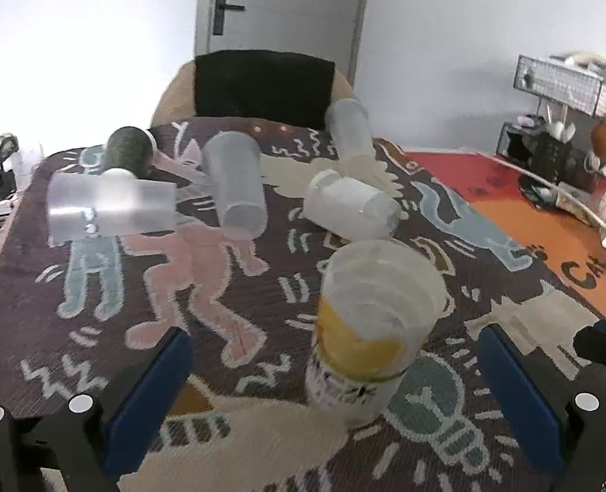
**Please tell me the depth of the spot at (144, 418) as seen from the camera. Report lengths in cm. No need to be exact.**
8 cm, roughly.

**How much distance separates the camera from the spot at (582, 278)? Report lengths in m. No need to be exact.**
About 0.41 m.

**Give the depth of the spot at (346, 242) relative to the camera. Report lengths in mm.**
Maybe 423 mm.

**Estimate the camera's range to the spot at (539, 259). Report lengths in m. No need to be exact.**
It's roughly 0.41 m from the lens.

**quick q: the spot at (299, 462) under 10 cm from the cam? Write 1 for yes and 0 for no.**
0

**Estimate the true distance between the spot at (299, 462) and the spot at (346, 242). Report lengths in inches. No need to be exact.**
Looks like 11 in.

